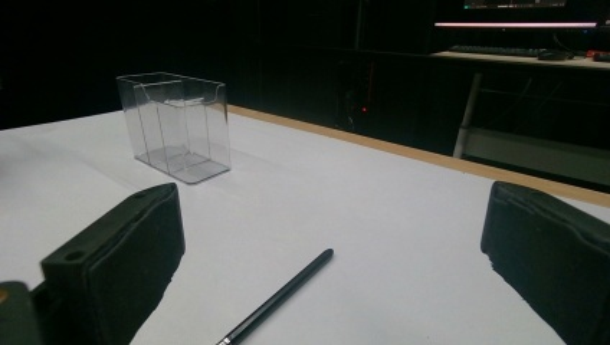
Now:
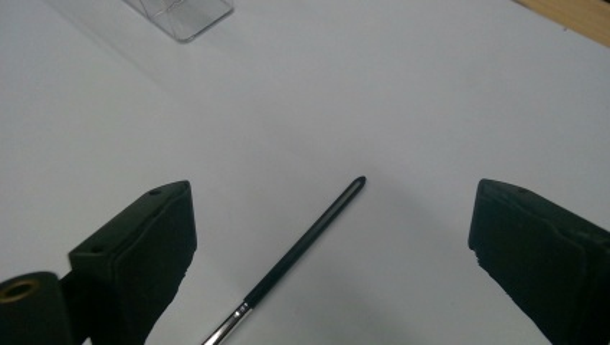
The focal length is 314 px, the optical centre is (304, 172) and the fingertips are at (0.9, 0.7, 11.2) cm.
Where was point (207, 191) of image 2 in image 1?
[197, 264]
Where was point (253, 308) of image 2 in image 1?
[235, 344]
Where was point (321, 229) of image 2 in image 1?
[297, 283]
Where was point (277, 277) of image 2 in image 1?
[260, 318]
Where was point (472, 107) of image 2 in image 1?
[412, 212]
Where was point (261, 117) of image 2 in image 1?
[247, 221]
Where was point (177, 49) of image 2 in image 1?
[186, 188]
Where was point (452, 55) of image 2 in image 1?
[392, 188]
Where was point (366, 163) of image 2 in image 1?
[331, 244]
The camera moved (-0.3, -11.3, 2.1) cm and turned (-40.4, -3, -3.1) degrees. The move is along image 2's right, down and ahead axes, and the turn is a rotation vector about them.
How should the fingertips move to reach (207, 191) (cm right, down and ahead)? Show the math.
Match in image 1: (197, 264)
Lens distortion: small
Without the rotation = (197, 264) rotated by (40.4, 3, 3.1) degrees = (212, 26)
Shift in y = 26 - 191 = -165 px
Pixels from centre = 26 - 172 = -146 px
Depth = (focal length × move down - pixels from centre × move ahead) / shift = (314 × (-11.3) - (-146) × 2.1) / (-165) = (-3548.2 - (-306.6)) / (-165) = -3241.6 / (-165) = 19.6 cm
Right of the camera = (x - centre x) × depth / focal length = (207 - 304) × 19.6 / 314 = -6.1 cm
Down from the camera = (y - centre y) × depth / focal length = (191 - 172) × 19.6 / 314 = 1.2 cm
Offset = (right, down, depth) - fingertips = (-6.1, 1.2, 19.6) - (0.9, 0.7, 11.2) = (-7.0, 0.5, 8.4) cm
Would closing now pinch that exact spot? no
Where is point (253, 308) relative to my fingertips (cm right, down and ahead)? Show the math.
Match in image 1: (235, 344)
Lens distortion: small
Without the rotation = (235, 344) rotated by (40.4, 3, 3.1) degrees = (256, 104)
Shift in y = 104 - 308 = -204 px
Pixels from centre = 104 - 172 = -68 px
Depth = (focal length × move down - pixels from centre × move ahead) / shift = (314 × (-11.3) - (-68) × 2.1) / (-204) = (-3548.2 - (-142.8)) / (-204) = -3405.4 / (-204) = 16.7 cm
Right of the camera = (x - centre x) × depth / focal length = (253 - 304) × 16.7 / 314 = -2.7 cm
Down from the camera = (y - centre y) × depth / focal length = (308 - 172) × 16.7 / 314 = 7.2 cm
Offset = (right, down, depth) - fingertips = (-2.7, 7.2, 16.7) - (0.9, 0.7, 11.2) = (-3.6, 6.5, 5.5) cm
Would closing now pinch that exact spot? no
